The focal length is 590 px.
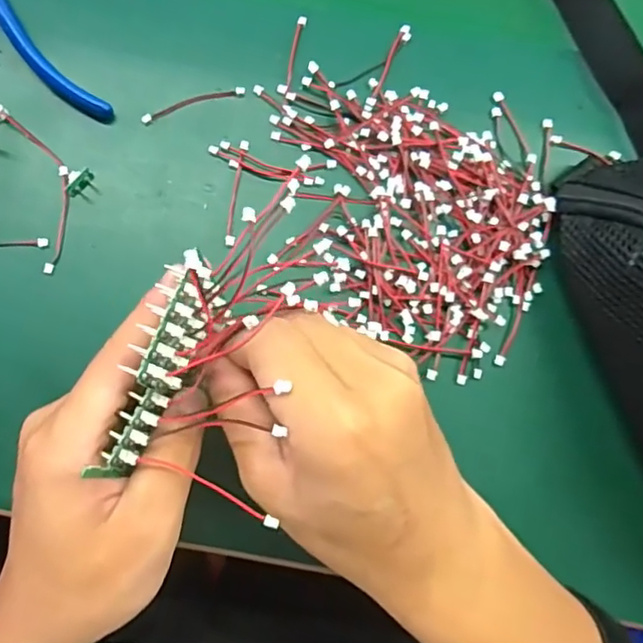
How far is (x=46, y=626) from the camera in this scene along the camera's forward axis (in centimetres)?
19.5

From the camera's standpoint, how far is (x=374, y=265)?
1.025 ft

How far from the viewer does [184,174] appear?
30.5 cm

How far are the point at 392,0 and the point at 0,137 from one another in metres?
0.233

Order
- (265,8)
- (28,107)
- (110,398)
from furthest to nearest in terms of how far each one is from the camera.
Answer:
(265,8) > (28,107) > (110,398)

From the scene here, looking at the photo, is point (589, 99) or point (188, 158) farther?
point (589, 99)

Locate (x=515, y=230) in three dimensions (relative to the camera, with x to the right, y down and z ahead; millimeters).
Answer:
(96, -48, 320)

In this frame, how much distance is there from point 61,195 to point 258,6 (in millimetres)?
155

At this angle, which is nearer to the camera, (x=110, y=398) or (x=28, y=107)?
(x=110, y=398)

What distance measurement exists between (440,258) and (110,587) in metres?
0.218

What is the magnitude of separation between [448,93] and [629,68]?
96 mm

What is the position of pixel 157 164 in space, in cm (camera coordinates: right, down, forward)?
(-8.8, -8.4, 30.3)

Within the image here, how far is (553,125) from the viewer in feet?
1.129

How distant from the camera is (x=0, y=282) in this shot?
0.919 ft

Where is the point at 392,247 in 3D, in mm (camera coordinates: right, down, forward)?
(35, -39, 315)

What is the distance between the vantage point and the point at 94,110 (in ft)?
0.965

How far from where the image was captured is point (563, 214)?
0.323 m

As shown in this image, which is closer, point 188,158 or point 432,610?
point 432,610

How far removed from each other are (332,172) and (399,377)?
154mm

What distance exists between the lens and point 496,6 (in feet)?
1.142

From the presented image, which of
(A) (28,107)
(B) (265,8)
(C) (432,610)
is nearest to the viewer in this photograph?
(C) (432,610)

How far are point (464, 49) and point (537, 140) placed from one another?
0.212 ft

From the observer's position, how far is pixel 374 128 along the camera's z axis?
319 mm
